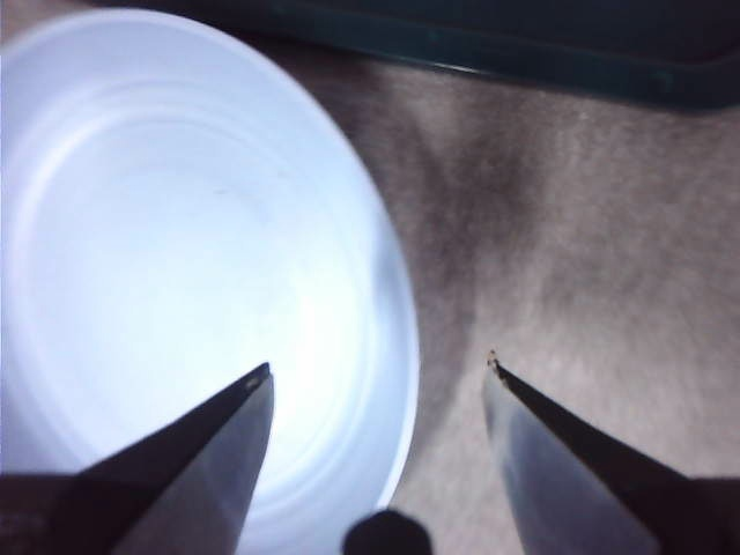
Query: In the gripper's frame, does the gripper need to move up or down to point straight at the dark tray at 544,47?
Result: Up.
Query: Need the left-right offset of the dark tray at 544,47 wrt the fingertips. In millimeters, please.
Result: Right by 44mm.
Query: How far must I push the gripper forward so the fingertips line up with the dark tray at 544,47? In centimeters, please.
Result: 3.8cm.
